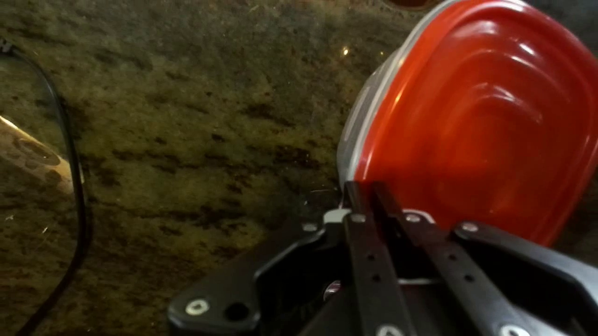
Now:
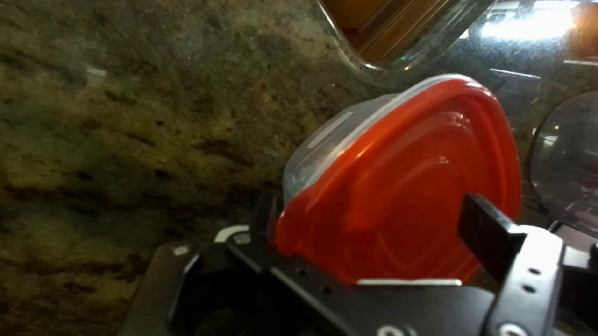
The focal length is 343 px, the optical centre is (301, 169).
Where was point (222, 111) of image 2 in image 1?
[259, 78]
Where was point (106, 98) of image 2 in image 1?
[167, 77]
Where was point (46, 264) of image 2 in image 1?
[145, 210]
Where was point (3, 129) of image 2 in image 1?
[106, 109]
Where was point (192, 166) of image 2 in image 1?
[240, 129]
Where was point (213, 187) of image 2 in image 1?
[261, 147]
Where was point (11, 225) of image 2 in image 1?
[120, 180]
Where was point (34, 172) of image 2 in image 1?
[128, 139]
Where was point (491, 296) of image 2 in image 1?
on the gripper
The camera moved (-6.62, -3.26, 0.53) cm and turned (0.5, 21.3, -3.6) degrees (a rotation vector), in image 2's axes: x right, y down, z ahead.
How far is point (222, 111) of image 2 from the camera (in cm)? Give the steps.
Same point in image 1: (259, 78)
Lens distortion: small
Without the rotation = (259, 78) rotated by (-0.5, -21.3, 3.6) degrees = (124, 63)
Shift in x = 124 − 222 = -98 px
Pixels from centre = 124 − 301 = -177 px
Depth = (focal length × move right − pixels from centre × move ahead) ÷ shift = (343 × (-6.62) − (-177) × 0.53) ÷ (-98) = (-2270.66 − (-93.81)) ÷ (-98) = -2176.85 ÷ (-98) = 22.2 cm
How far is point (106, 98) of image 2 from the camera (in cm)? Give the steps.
Same point in image 1: (167, 77)
Lens distortion: small
Without the rotation = (167, 77) rotated by (-0.5, -21.3, 3.6) degrees = (-5, 42)
Shift in x = -5 − 106 = -111 px
Pixels from centre = -5 − 301 = -306 px
Depth = (focal length × move right − pixels from centre × move ahead) ÷ shift = (343 × (-6.62) − (-306) × 0.53) ÷ (-111) = (-2270.66 − (-162.18)) ÷ (-111) = -2108.48 ÷ (-111) = 19.0 cm
